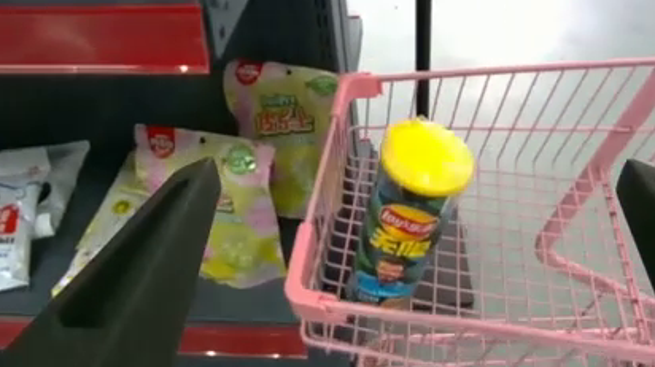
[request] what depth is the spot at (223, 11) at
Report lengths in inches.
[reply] 13.4 inches
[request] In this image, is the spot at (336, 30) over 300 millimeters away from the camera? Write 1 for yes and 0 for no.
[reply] 1
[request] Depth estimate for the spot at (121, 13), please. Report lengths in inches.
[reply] 13.2 inches
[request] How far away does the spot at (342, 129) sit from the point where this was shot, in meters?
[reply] 0.589 meters
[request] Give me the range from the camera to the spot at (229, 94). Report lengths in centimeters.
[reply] 69.9 centimeters
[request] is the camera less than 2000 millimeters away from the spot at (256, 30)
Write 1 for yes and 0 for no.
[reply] 1
